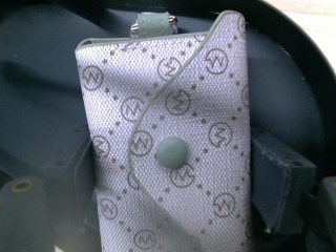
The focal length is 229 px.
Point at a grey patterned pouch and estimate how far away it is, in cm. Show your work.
Position in the image: (166, 147)
Edge pixels: (93, 140), (249, 130)
Size in pixels = √((249 - 93)² + (140 - 130)²) = 156 px
Real size ≈ 5.5 cm
Distance = focal length · real size / size in pixels = 229 · 5.5 / 156 = 8.1 cm
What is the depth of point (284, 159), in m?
0.07
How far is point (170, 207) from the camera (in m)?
0.08
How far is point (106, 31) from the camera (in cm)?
14.8
